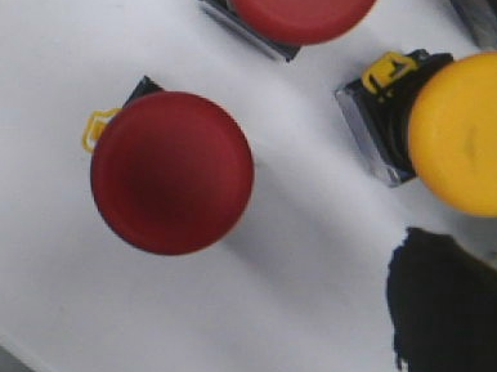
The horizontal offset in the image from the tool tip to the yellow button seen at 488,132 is 2.8 inches to the right.
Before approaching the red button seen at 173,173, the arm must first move 0.1 inches to the left and 0.5 inches up.
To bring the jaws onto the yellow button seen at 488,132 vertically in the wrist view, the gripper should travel 0.8 inches up.
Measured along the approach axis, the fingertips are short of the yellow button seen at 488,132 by 1.6 inches.
